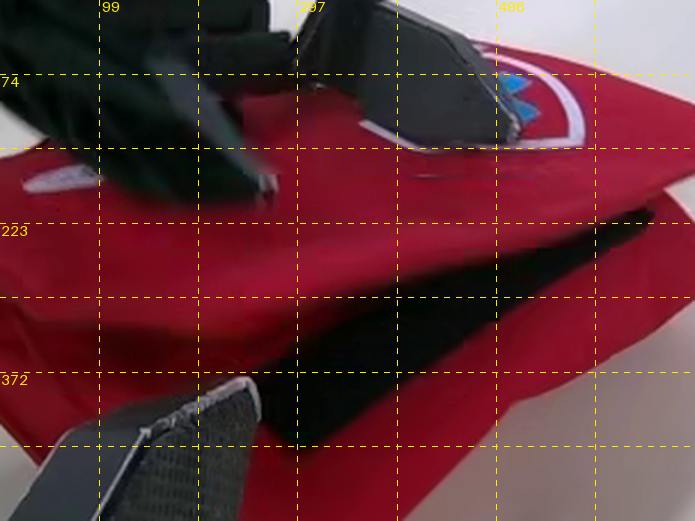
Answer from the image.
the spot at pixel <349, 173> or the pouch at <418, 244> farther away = spot at pixel <349, 173>
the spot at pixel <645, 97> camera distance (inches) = 10
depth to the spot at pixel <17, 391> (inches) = 8
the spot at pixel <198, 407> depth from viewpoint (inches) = 3
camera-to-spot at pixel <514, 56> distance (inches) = 10
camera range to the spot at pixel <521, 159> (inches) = 8
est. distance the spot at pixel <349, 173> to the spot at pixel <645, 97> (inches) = 3
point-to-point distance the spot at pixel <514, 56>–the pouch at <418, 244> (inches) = 4
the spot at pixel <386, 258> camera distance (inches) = 7
